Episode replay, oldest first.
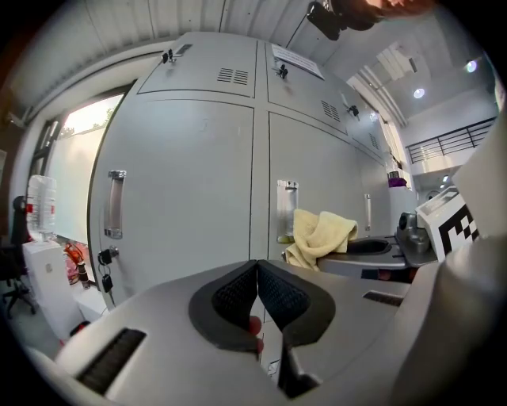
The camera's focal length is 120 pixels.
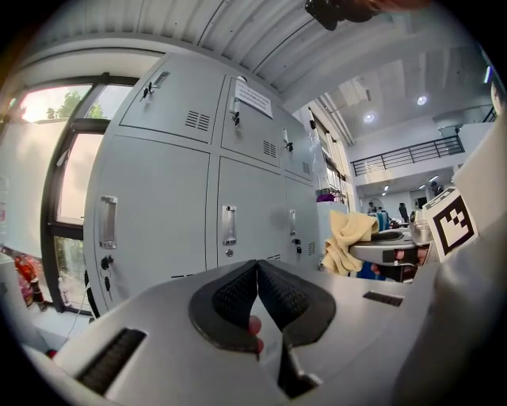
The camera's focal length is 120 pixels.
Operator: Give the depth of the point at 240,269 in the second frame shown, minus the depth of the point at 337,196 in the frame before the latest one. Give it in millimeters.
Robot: -149
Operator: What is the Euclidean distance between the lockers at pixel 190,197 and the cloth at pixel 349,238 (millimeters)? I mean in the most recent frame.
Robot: 330
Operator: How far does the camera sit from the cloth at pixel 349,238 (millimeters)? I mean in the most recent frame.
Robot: 155
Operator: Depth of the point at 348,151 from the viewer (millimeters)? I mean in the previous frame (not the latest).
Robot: 268
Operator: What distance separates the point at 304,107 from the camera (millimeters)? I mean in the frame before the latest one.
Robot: 238
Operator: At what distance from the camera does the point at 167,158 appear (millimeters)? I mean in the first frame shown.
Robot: 153
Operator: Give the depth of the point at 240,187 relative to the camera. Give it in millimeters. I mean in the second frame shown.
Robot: 359
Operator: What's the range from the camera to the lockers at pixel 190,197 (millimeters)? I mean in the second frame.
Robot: 269
